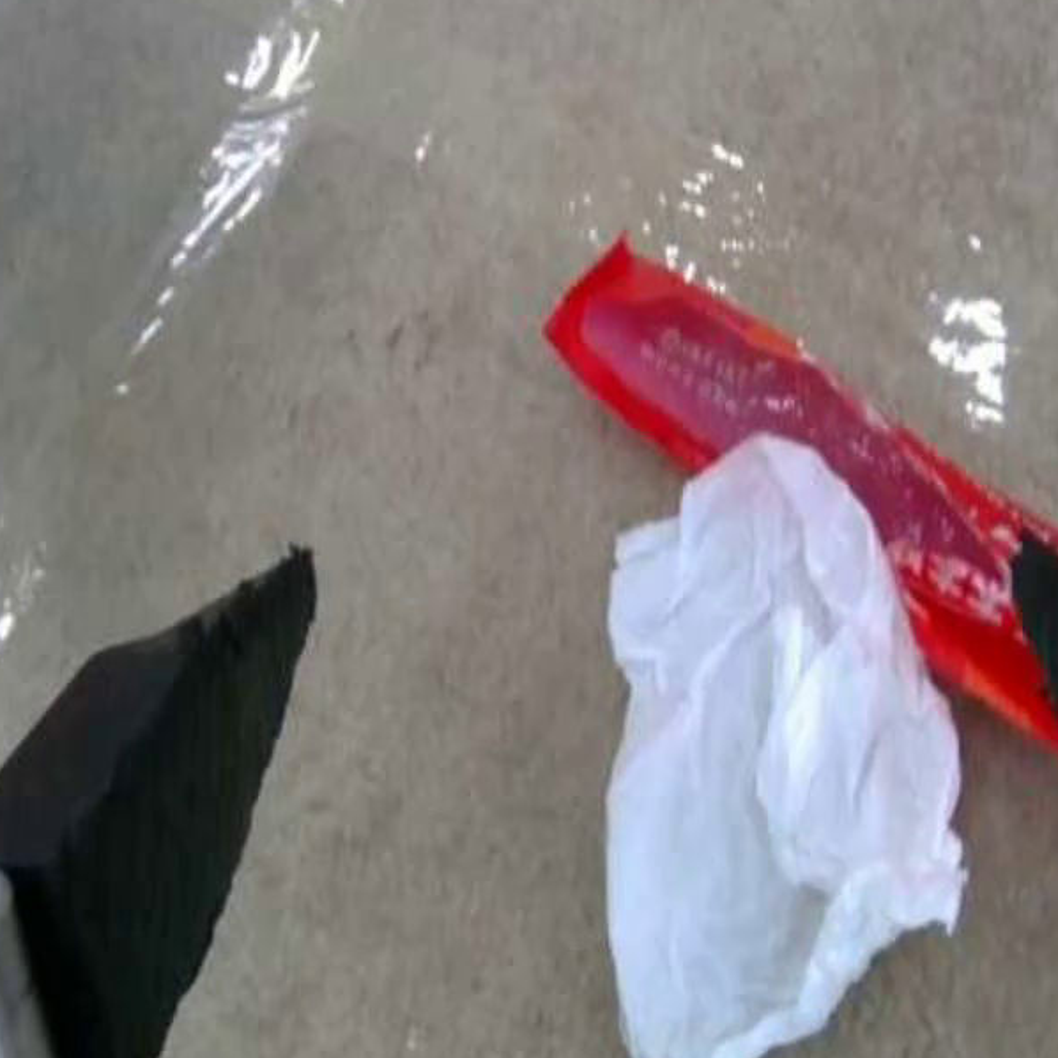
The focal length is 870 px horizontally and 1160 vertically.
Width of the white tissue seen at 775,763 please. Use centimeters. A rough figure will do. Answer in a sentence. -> For the white tissue seen at 775,763, the width is 8 cm.
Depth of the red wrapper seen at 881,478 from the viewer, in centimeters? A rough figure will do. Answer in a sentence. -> The red wrapper seen at 881,478 sits 21 cm from the camera.
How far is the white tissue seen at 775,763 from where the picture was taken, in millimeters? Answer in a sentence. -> The z-distance from the camera to the white tissue seen at 775,763 is 195 mm.
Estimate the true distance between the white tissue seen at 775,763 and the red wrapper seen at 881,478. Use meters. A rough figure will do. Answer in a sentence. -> The white tissue seen at 775,763 and the red wrapper seen at 881,478 sit about 0.06 m from each other.
